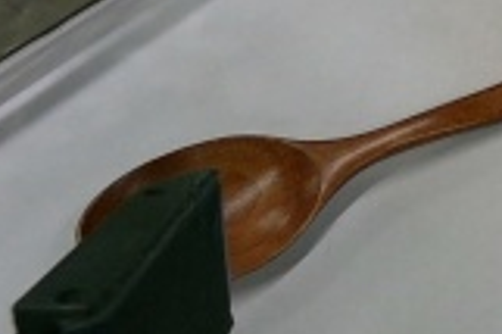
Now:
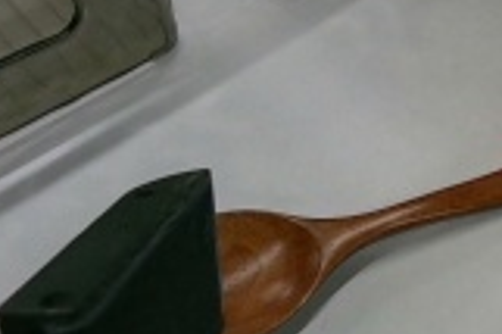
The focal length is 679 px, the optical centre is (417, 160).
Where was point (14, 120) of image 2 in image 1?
out of view
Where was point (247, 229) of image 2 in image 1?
[242, 155]
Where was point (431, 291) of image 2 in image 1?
[439, 211]
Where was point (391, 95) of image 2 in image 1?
[390, 4]
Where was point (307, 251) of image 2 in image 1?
[305, 175]
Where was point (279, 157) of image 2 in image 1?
[273, 77]
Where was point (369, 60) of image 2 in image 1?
out of view
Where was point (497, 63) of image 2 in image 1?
out of view
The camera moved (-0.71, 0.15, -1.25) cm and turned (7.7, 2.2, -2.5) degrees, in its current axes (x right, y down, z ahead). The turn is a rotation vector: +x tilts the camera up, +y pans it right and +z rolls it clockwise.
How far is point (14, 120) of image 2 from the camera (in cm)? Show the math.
In image 1: out of view, so can't triangulate
Depth by eye ≈ 21.6 cm
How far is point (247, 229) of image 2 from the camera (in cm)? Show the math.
In image 1: (242, 155)
Lens distortion: small
Corrected for the turn = (242, 155) rotated by (-7.7, -2.2, 2.5) degrees = (211, 239)
Parallax in x = 211 - 247 = -36 px
Pixels from centre = 211 - 417 = -206 px
Depth = (focal length × move right - pixels from centre × move ahead) / parallax = (679 × (-0.71) - (-206) × (-1.25)) / (-36) = (-482.09 - 257.5) / (-36) = -739.59 / (-36) = 20.5 cm
